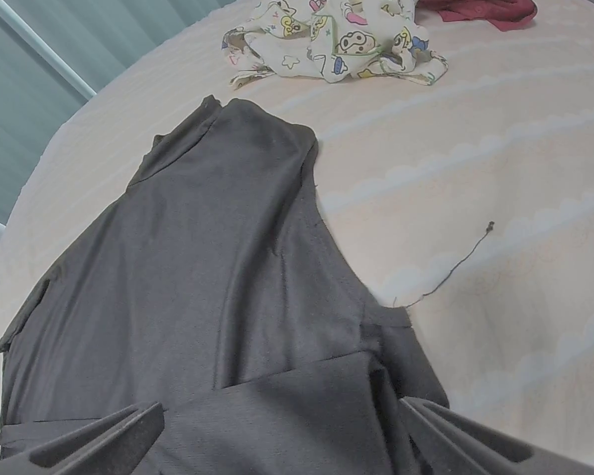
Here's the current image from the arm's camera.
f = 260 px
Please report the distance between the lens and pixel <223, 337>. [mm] around 160 millimetres
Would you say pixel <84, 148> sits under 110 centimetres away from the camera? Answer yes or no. yes
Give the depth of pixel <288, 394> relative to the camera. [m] around 0.127 metres
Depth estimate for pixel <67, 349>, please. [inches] around 8.3 inches
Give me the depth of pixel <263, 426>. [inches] around 4.6 inches
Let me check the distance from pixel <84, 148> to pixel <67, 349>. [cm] around 57.1 centimetres
